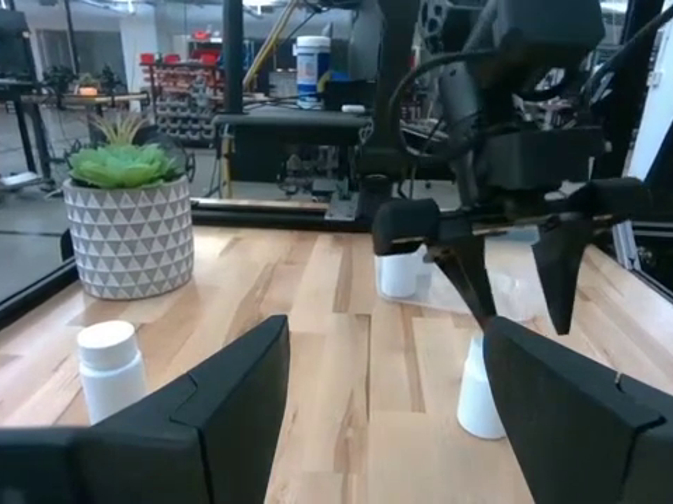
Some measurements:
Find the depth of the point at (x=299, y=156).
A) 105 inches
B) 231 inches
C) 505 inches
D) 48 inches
D
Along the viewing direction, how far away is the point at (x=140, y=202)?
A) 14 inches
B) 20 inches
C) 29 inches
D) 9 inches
B
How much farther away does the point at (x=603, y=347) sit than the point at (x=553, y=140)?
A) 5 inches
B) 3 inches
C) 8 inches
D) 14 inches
C
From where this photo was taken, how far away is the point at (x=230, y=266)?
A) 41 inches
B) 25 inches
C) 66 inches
B
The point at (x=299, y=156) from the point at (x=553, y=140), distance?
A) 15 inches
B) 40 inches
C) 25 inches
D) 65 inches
B
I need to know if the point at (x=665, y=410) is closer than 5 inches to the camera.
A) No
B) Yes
B
